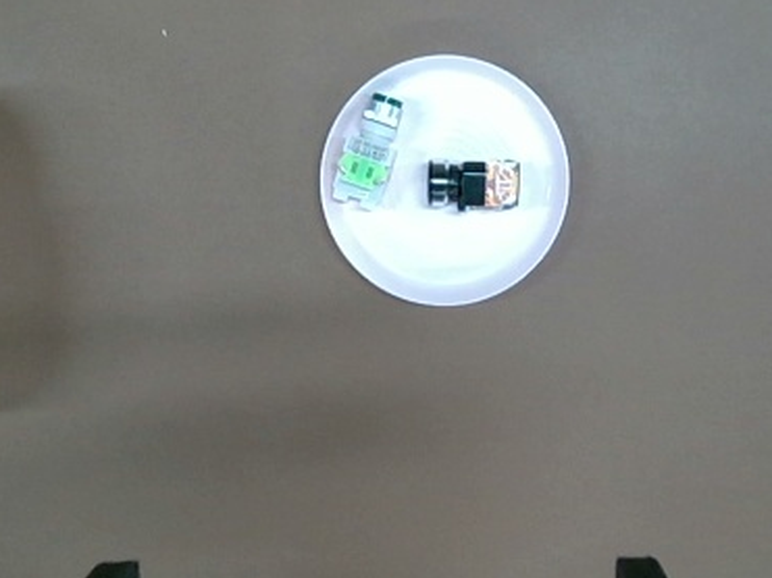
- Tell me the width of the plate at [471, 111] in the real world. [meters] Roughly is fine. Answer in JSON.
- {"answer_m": 0.18}
